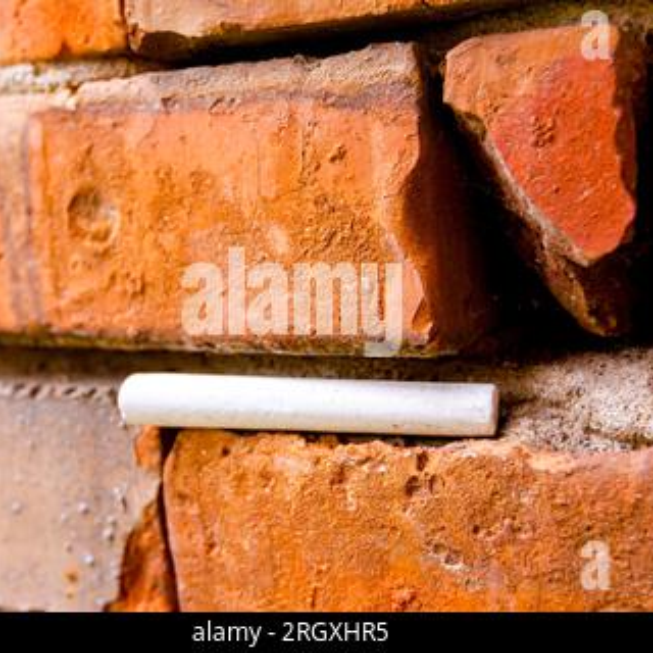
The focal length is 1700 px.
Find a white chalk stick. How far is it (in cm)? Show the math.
Pixel: (307, 407)
Edges: (119, 398), (494, 411)
Apparent size = √((494 − 119)² + (411 − 398)²) = 375 px
True size ≈ 8.0 cm
Depth = focal length × true size ÷ apparent size = 1700 × 8.0 ÷ 375 = 36.3 cm
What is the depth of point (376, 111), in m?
0.346
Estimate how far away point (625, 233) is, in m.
0.329
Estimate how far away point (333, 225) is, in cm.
35.1
